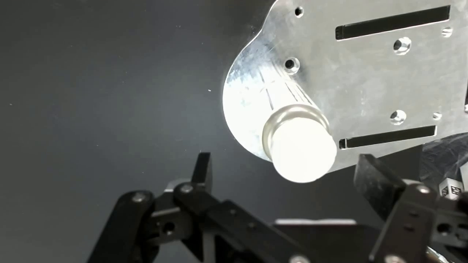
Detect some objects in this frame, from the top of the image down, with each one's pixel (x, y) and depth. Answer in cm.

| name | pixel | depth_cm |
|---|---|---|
| silver metal plate | [413, 77] | 25.8 |
| white cylinder | [302, 150] | 16.6 |
| clear plastic bag | [441, 159] | 56.3 |

